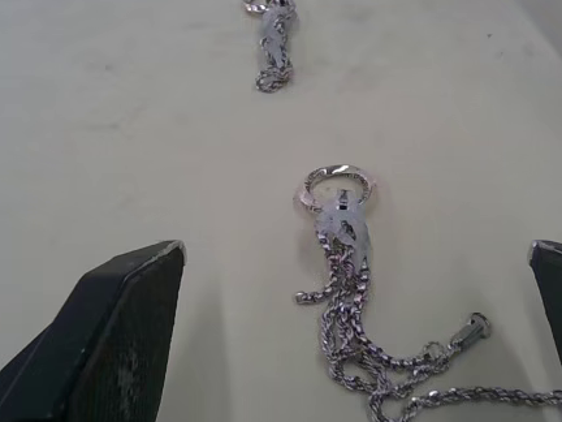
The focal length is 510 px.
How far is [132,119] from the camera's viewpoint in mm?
170

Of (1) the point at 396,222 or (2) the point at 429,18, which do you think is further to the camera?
(2) the point at 429,18

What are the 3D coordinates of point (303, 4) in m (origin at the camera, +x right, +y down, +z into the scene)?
(0.010, -0.087, 0.215)

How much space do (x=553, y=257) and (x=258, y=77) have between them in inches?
4.71

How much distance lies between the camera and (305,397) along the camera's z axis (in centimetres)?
10.6

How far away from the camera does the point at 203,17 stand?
21.3 centimetres

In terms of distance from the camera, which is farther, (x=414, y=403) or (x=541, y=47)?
(x=541, y=47)

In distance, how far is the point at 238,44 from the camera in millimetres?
197

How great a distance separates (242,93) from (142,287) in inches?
4.33

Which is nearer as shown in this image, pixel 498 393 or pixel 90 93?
pixel 498 393

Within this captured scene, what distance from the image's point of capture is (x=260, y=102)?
0.173 meters

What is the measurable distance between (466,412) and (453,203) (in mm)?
57

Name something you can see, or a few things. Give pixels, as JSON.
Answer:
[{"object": "chain", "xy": [351, 288]}]

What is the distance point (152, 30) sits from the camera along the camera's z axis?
0.681ft

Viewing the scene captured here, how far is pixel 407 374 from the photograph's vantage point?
10.8 centimetres

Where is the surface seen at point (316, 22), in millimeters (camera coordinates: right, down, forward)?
(15, -76, 205)

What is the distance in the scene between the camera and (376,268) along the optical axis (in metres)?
0.126

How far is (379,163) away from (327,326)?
0.056 m
